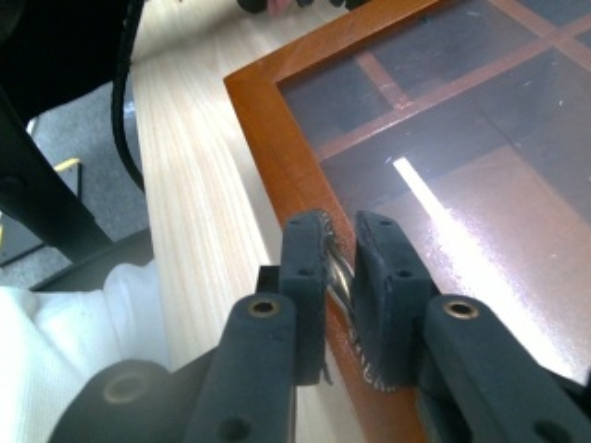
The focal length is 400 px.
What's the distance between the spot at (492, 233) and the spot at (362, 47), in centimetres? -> around 10 centimetres
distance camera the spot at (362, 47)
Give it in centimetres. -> around 19 centimetres
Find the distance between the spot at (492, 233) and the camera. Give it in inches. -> around 6 inches
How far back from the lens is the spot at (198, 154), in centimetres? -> around 27 centimetres
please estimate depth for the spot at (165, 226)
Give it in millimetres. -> around 243 millimetres
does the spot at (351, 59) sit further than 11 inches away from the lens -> no
